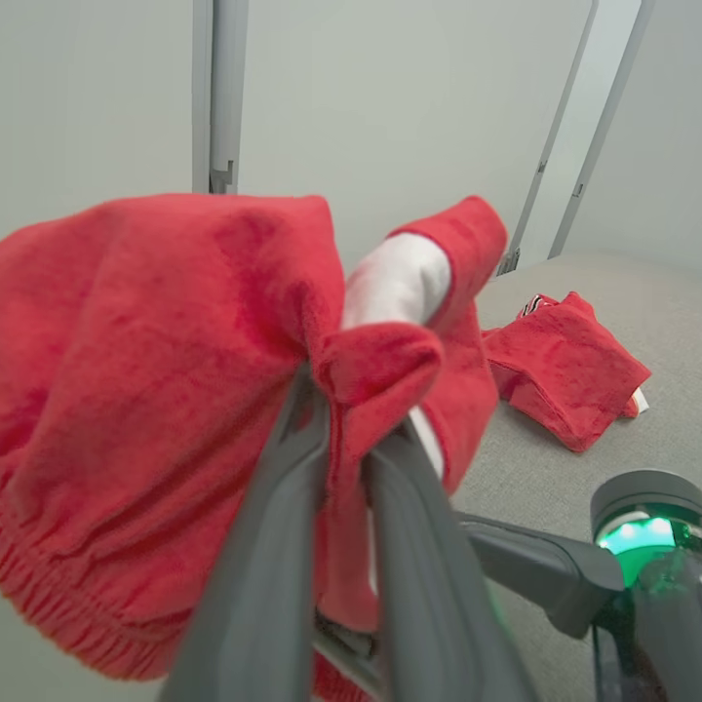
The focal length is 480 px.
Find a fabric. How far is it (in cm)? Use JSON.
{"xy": [570, 378], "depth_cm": 44.5}
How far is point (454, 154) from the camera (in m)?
1.067
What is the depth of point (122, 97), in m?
0.543
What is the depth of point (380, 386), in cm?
8.1
